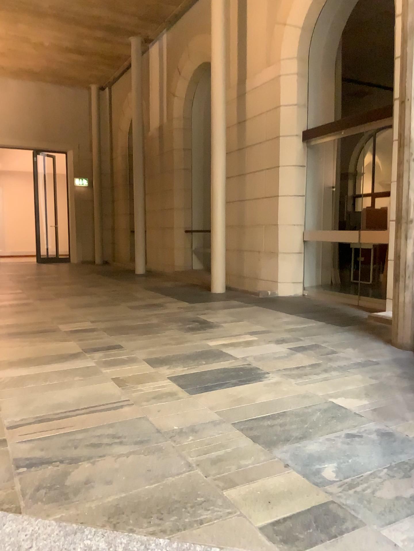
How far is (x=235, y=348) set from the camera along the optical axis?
11.2 feet

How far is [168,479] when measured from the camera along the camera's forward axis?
162 centimetres

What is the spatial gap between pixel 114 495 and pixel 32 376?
1.41 metres

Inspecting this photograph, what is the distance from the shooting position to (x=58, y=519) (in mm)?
1406

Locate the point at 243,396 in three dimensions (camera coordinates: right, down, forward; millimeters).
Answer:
(199, 671, 2438)

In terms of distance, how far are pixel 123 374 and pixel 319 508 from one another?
160 centimetres

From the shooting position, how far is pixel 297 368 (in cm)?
291

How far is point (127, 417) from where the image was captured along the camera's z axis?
2.15m

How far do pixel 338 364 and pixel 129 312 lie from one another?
244 centimetres

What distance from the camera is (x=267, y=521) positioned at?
1378mm

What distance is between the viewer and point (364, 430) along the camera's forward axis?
2008 mm

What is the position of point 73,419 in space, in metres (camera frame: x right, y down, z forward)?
(-0.61, 0.69, 2.12)

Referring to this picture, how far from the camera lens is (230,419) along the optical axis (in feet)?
7.00

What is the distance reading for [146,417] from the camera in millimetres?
2158

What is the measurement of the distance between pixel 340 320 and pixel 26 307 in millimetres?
3234

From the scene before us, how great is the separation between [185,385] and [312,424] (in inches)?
31.6

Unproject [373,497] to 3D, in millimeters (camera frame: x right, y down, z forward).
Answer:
(546, 746, 1505)
